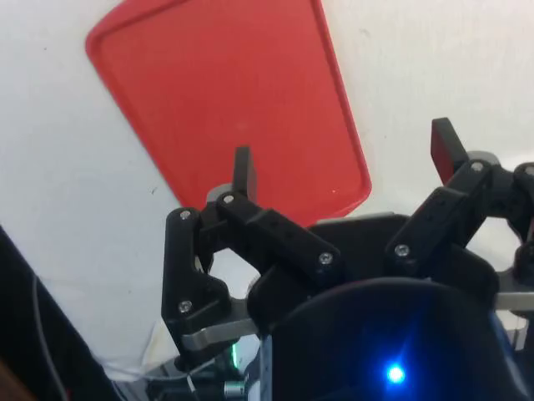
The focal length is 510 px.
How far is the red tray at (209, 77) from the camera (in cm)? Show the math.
Real size ≈ 25.8 cm
Edge pixels: (138, 134), (340, 78)
Apparent size = √((340 − 138)² + (134 − 78)²) = 210 px
Depth = focal length × real size ÷ apparent size = 510 × 25.8 ÷ 210 = 62.7 cm
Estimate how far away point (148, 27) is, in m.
0.556
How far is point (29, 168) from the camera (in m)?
0.663
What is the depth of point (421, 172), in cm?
72.1
